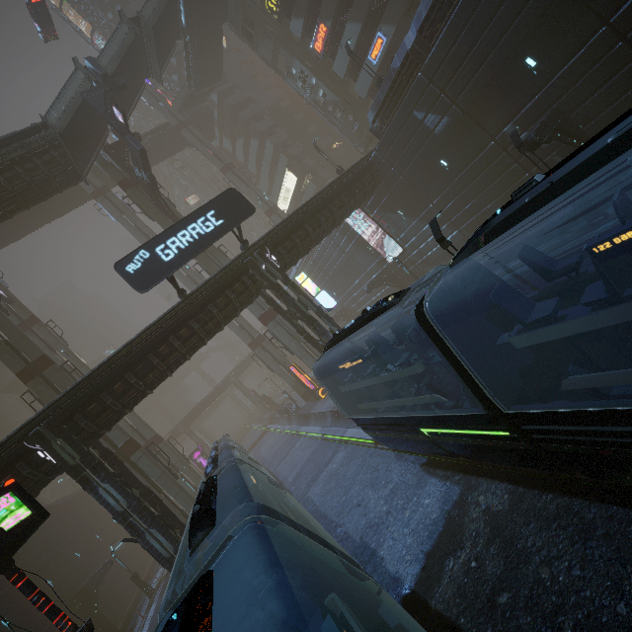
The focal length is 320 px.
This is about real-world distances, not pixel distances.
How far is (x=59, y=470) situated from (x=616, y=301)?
2117 cm

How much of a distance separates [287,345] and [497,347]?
2340cm

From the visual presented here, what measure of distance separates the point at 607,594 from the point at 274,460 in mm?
32564

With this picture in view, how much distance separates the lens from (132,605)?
30484 mm

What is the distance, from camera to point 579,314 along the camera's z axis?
480 cm

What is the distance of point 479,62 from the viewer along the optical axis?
1673cm

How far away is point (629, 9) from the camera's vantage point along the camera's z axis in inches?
498

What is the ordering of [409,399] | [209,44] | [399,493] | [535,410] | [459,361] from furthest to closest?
[209,44]
[399,493]
[409,399]
[459,361]
[535,410]

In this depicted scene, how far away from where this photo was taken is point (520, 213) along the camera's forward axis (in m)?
4.62

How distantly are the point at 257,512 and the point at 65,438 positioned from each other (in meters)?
12.2

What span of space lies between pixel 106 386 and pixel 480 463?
1648 cm

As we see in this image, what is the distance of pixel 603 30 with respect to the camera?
13398 mm

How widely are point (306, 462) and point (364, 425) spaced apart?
47.4ft

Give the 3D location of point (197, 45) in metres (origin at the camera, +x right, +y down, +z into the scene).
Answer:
(-13.83, -31.38, 36.72)

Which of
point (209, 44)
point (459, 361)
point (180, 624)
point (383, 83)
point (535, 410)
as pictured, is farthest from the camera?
point (209, 44)

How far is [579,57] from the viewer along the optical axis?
1437 cm

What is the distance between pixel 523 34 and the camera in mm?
14992

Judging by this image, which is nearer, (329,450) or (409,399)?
(409,399)

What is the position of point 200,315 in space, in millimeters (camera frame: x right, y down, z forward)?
(-6462, -28, 17750)

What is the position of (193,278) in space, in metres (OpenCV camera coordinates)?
(-15.23, -4.59, 39.16)

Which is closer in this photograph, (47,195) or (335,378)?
(335,378)

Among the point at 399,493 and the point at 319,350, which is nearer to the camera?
the point at 399,493

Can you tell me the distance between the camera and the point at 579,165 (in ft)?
12.6
